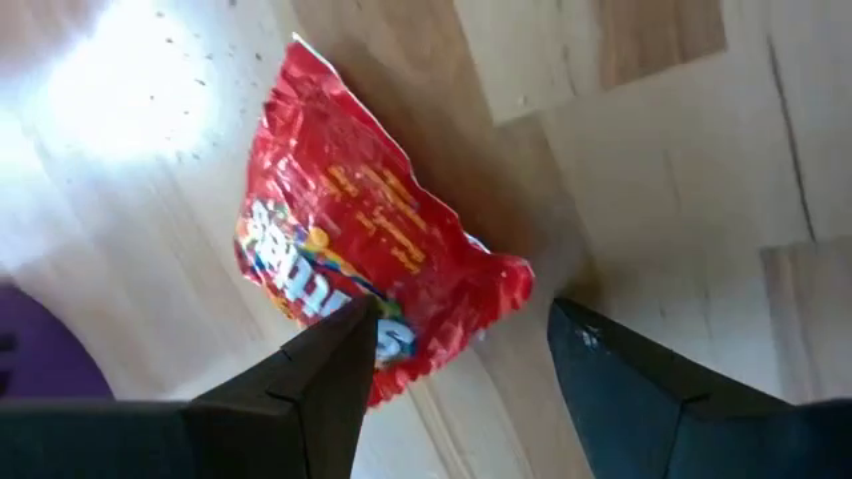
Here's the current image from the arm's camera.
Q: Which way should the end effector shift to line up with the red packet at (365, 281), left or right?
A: left
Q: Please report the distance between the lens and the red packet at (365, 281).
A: approx. 10.5 cm
